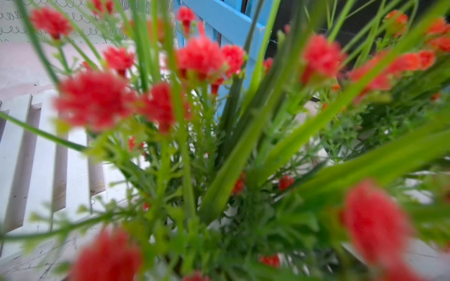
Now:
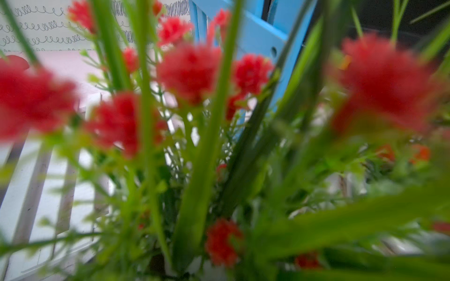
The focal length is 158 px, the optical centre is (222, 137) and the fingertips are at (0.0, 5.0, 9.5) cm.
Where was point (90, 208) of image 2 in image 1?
[86, 191]
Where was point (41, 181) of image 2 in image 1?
[27, 169]
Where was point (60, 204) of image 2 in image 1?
[52, 189]
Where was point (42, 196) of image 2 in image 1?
[31, 183]
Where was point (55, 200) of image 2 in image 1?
[46, 186]
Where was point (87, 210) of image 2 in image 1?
[83, 192]
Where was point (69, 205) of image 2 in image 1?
[60, 189]
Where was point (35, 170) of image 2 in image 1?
[19, 160]
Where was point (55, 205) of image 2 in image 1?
[46, 190]
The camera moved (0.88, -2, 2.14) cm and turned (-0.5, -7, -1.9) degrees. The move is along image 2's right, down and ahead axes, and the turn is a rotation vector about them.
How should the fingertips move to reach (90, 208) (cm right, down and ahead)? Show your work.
Match in image 1: (86, 191)
Lens distortion: small
Without the rotation = (86, 191) rotated by (0.5, 7, 1.9) degrees = (115, 181)
Parallax in y = 181 − 208 = -27 px
Pixels from centre = 181 − 137 = 44 px
Depth = (focal length × move down − pixels from centre × move ahead) ÷ parallax = (158 × (-2) − 44 × 2.14) ÷ (-27) = (-316 − 94.16) ÷ (-27) = -410.16 ÷ (-27) = 15.2 cm
Right of the camera ≈ -12.7 cm
Down from the camera ≈ 6.5 cm
Offset = (right, down, depth) − fingertips = (-12.7, 6.5, 15.2) − (0.0, 5.0, 9.5) = (-12.7, 1.5, 5.7) cm
Between the fingers? no
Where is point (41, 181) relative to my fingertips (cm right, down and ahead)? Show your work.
Match in image 1: (27, 169)
Lens distortion: small
Without the rotation = (27, 169) rotated by (0.5, 7, 1.9) degrees = (69, 158)
Parallax in x = 69 − 41 = 28 px
Pixels from centre = 69 − 222 = -153 px
Depth = (focal length × move right − pixels from centre × move ahead) ÷ parallax = (158 × 0.88 − (-153) × 2.14) ÷ 28 = (139.04 − (-327.42)) ÷ 28 = 466.46 ÷ 28 = 16.7 cm
Right of the camera ≈ -19.2 cm
Down from the camera ≈ 4.4 cm
Offset = (right, down, depth) − fingertips = (-19.2, 4.4, 16.7) − (0.0, 5.0, 9.5) = (-19.2, -0.6, 7.2) cm
Between the fingers? no
